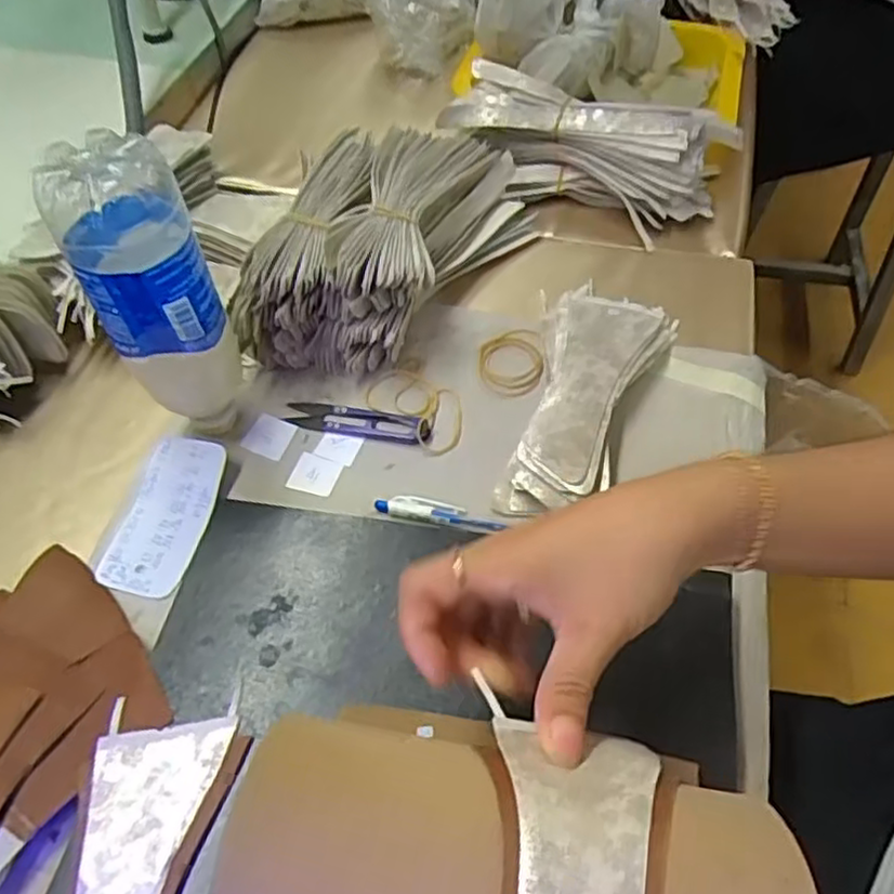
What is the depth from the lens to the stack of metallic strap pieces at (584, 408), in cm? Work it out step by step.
Opposite edges: (591, 283), (509, 517)
Real span across the view ≈ 16.7 cm
Apparent span = sqrt((591 - 509)^2 + (517 - 283)^2) = 248 px
Focal length ≈ 750 px
Depth = focal length * real span / apparent span = 750 * 16.7 / 248 = 50.5 cm
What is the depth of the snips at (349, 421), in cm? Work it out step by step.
Opposite edges: (284, 417), (430, 438)
Real span across the view ≈ 10.0 cm
Apparent span = sqrt((430 - 284)^2 + (438 - 417)^2) = 148 px
Depth = focal length * real span / apparent span = 750 * 10.0 / 148 = 50.7 cm
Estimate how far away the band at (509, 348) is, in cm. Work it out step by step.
Opposite edges: (511, 330), (511, 397)
Real span across the view ≈ 4.9 cm
Apparent span = 397 - 330 = 67 px
Depth = focal length * real span / apparent span = 750 * 4.9 / 67 = 54.9 cm
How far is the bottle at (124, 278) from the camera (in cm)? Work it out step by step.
Opposite edges: (89, 131), (211, 429)
Real span across the view ≈ 18.6 cm
Apparent span = sqrt((211 - 89)^2 + (429 - 131)^2) = 322 px
Depth = focal length * real span / apparent span = 750 * 18.6 / 322 = 43.3 cm
